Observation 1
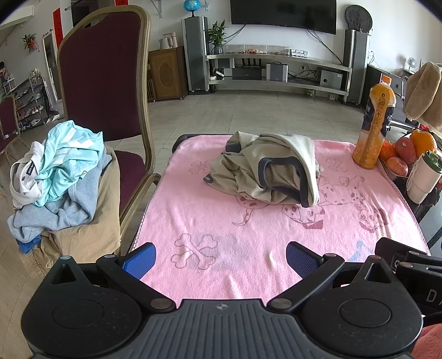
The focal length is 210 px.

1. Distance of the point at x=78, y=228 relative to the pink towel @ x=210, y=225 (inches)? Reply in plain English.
The distance from the pink towel @ x=210, y=225 to the point at x=78, y=228 is 10.4 inches.
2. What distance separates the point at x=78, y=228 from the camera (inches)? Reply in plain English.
The point at x=78, y=228 appears at a camera distance of 12.3 inches.
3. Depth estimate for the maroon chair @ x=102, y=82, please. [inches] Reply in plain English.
The camera is separated from the maroon chair @ x=102, y=82 by 18.6 inches.
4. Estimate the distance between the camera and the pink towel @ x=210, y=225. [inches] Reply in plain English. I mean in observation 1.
Seen from the camera, the pink towel @ x=210, y=225 lies at a depth of 16.3 inches.
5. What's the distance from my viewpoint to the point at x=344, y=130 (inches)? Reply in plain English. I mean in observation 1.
The distance from the camera to the point at x=344, y=130 comes out to 60.4 inches.
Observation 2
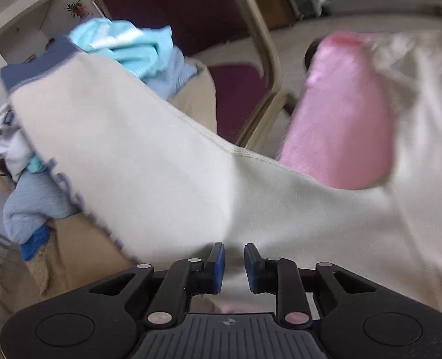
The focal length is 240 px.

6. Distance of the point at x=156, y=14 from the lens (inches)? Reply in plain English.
The distance from the camera to the point at x=156, y=14 is 15.3 inches.
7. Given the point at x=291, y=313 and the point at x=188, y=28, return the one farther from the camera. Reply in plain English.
Of the point at x=291, y=313 and the point at x=188, y=28, the one farther from the camera is the point at x=188, y=28.
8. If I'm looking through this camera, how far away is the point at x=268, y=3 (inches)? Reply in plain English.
The point at x=268, y=3 appears at a camera distance of 62.8 inches.
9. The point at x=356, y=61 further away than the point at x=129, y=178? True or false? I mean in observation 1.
True.
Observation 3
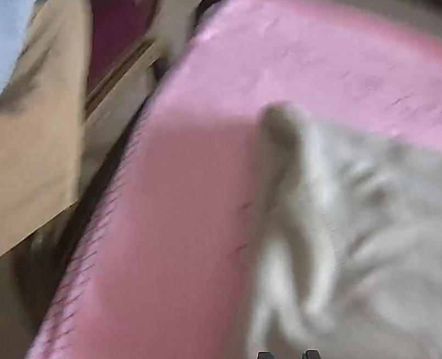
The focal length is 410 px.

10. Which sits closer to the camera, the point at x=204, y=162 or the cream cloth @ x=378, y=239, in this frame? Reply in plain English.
Out of the point at x=204, y=162 and the cream cloth @ x=378, y=239, closest to the camera is the cream cloth @ x=378, y=239.
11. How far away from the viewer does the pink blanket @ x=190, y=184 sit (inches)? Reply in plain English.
The pink blanket @ x=190, y=184 appears at a camera distance of 12.1 inches.
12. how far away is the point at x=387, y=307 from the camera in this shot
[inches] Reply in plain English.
The distance from the camera to the point at x=387, y=307 is 8.3 inches.
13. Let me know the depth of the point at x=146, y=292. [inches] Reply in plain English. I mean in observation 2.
The image puts the point at x=146, y=292 at a depth of 3.3 inches.
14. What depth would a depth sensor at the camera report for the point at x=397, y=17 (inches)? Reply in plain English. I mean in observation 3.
Looking through the camera, the point at x=397, y=17 is about 68.8 inches away.
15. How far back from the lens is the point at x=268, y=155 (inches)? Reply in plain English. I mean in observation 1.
From where the picture was taken, the point at x=268, y=155 is about 17.5 inches away.
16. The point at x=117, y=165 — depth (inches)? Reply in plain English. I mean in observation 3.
The point at x=117, y=165 sits 12.7 inches from the camera.
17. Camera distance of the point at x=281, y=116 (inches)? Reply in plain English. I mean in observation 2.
The image puts the point at x=281, y=116 at a depth of 11.7 inches.
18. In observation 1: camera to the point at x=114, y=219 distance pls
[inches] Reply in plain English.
The range from the camera to the point at x=114, y=219 is 14.5 inches.
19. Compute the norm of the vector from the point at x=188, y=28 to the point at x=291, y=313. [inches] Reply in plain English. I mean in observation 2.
The point at x=188, y=28 and the point at x=291, y=313 are 18.5 inches apart.
